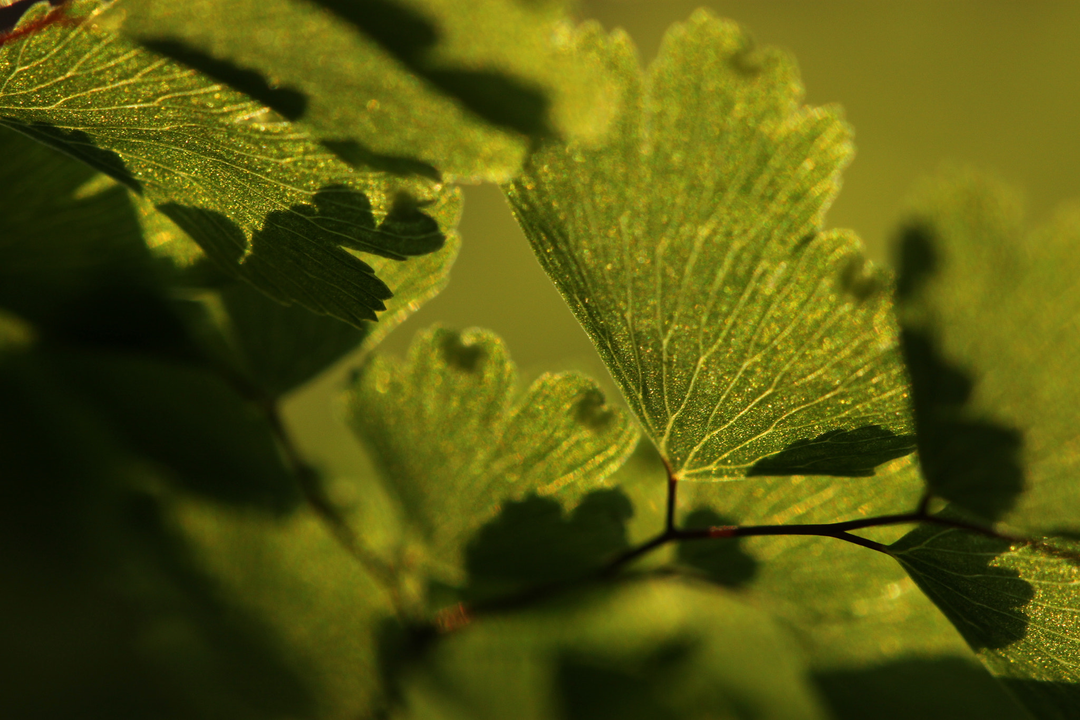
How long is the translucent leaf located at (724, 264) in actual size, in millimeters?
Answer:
I'd say 14 millimeters.
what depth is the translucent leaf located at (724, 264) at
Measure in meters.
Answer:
It's 0.030 meters away.
